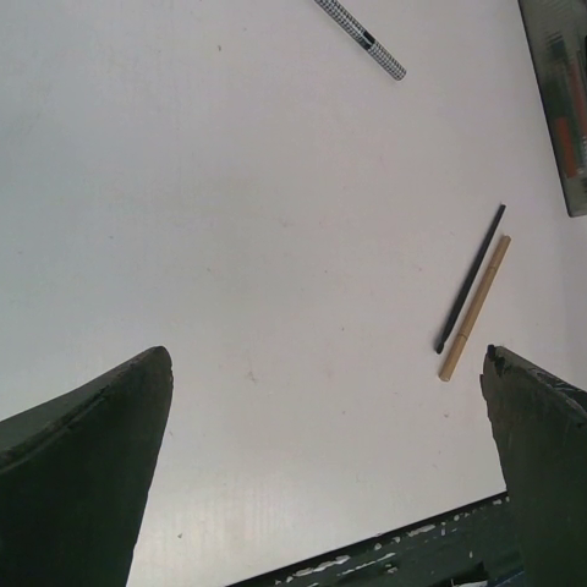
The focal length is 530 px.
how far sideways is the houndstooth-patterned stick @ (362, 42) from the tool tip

25 mm right

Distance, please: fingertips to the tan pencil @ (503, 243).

352 mm

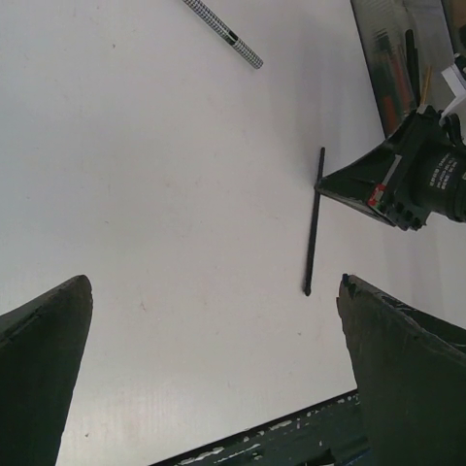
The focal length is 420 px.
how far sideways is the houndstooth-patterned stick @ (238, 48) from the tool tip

21 mm right

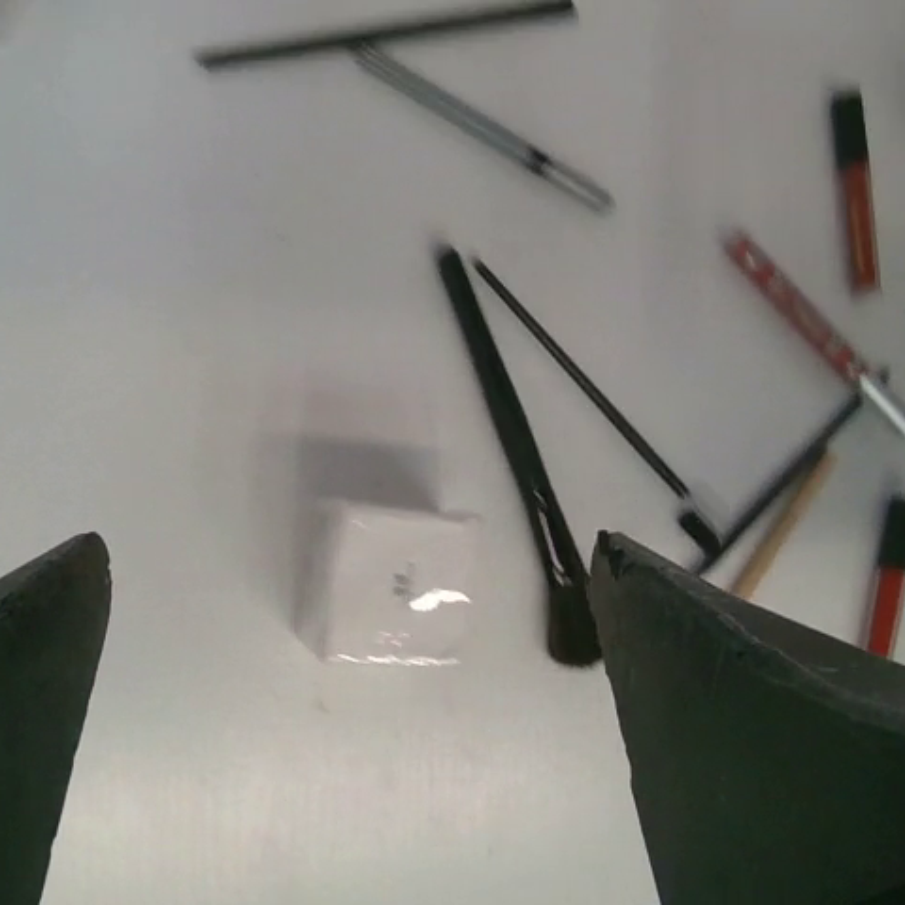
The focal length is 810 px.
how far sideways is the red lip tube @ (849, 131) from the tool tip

253 mm right

